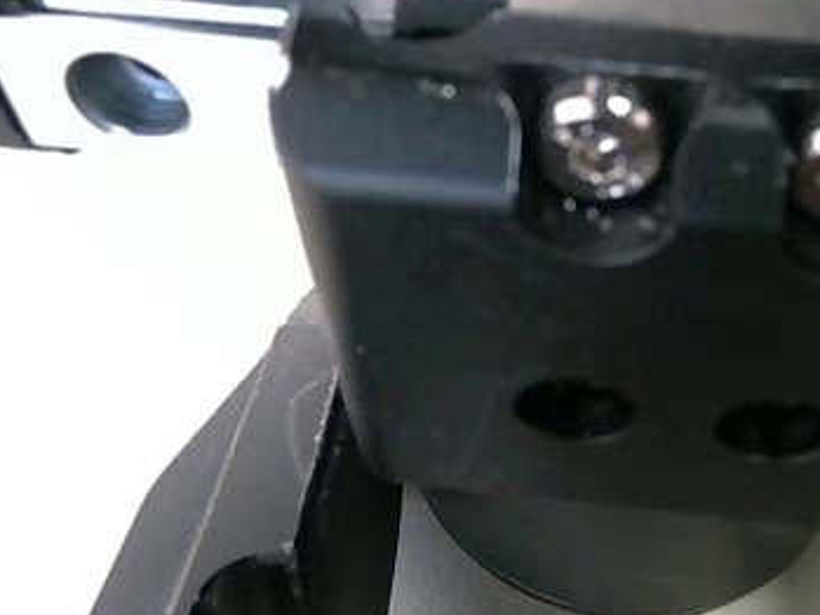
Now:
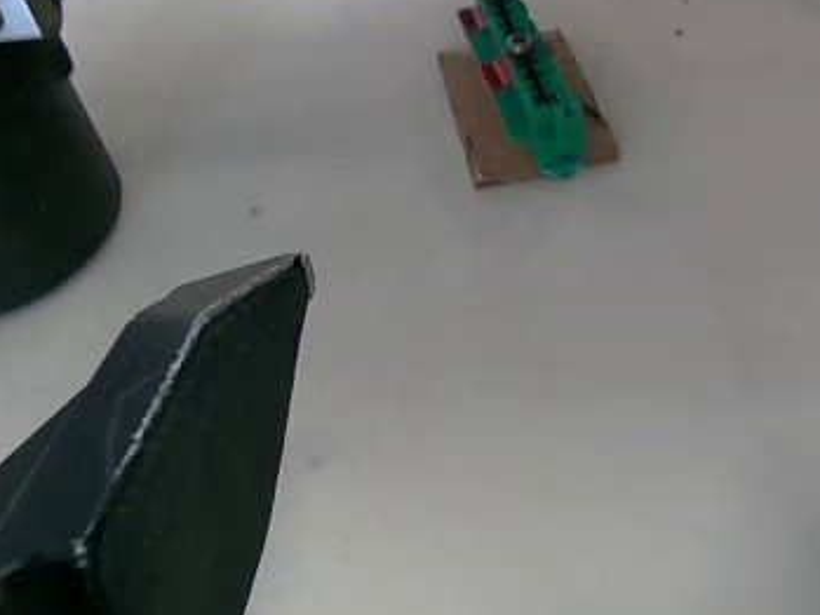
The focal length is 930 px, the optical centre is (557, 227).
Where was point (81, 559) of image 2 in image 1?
on the gripper
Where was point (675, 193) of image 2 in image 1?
out of view
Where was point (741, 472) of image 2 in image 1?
out of view
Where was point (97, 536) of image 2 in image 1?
on the gripper
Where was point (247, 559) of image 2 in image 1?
on the gripper
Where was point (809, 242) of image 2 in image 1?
out of view
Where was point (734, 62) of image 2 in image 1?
out of view
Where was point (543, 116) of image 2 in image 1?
out of view
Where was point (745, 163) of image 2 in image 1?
out of view
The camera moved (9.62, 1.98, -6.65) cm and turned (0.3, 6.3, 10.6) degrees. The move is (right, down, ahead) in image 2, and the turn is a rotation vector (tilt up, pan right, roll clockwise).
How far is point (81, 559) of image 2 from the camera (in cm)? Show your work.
Match in image 1: it moves with the camera, so can't triangulate
Depth by eye ≈ 5.6 cm
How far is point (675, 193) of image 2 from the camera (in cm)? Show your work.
Match in image 1: out of view, so can't triangulate
Depth by eye ≈ 17.4 cm
